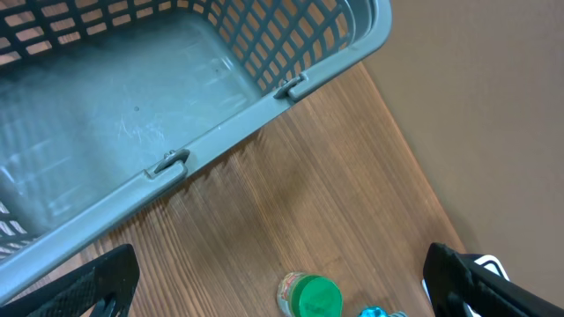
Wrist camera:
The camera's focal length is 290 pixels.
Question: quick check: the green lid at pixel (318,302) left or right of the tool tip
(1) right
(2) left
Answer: 1

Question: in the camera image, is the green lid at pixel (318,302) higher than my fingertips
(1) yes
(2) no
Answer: 2

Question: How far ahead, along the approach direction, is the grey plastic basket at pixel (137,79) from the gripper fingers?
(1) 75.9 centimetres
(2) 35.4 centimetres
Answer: 2

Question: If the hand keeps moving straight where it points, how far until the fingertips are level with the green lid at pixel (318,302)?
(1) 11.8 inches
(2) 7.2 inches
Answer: 2

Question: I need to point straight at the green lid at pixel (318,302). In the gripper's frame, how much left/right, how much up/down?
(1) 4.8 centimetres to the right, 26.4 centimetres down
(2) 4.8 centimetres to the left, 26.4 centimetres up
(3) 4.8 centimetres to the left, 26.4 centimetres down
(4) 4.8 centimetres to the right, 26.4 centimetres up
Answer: 1

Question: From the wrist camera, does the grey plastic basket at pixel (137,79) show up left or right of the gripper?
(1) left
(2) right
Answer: 1

